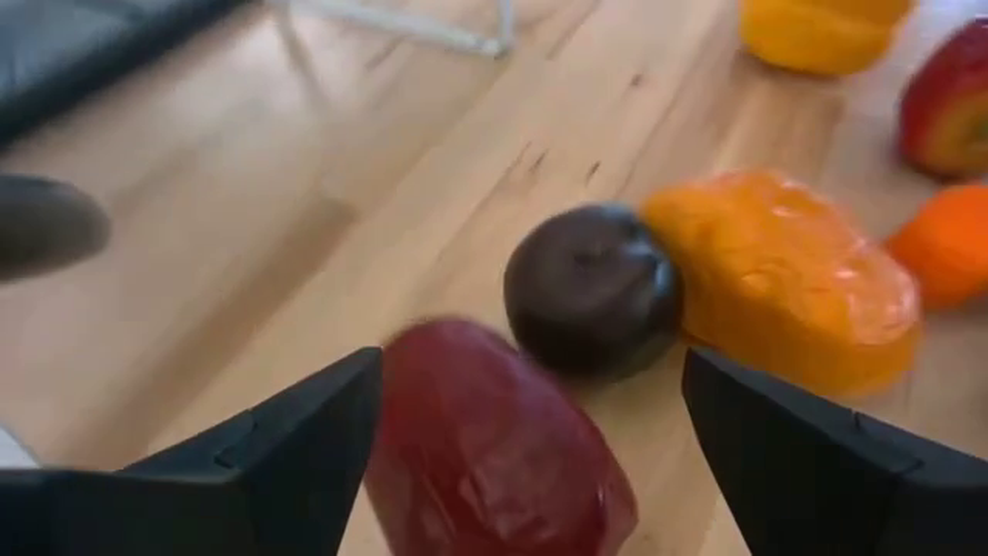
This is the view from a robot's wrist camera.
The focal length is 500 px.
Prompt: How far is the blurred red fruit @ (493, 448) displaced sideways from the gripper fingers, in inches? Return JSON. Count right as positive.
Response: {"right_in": -0.4}

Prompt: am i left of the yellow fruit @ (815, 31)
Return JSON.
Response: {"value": true}

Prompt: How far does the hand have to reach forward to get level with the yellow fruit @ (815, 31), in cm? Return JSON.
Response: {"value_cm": 18.0}

